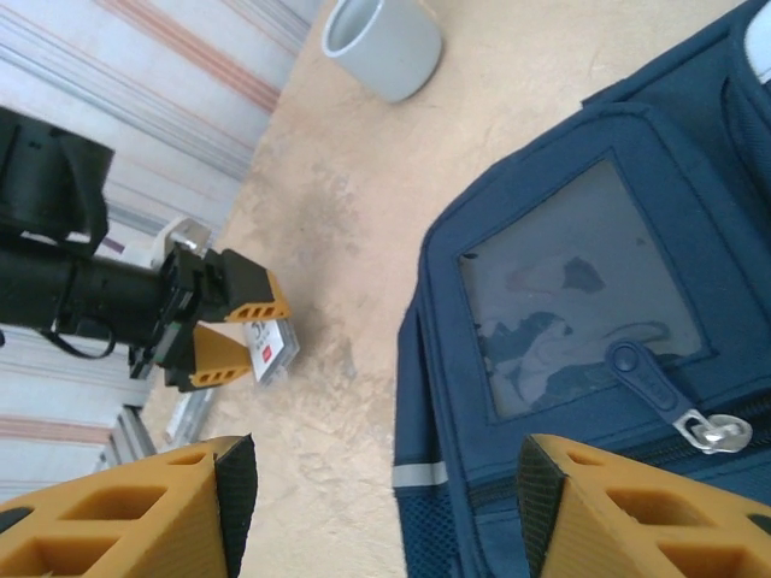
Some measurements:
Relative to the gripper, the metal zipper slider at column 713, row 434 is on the right.
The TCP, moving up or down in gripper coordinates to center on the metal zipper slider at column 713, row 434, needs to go 2.0 cm down.
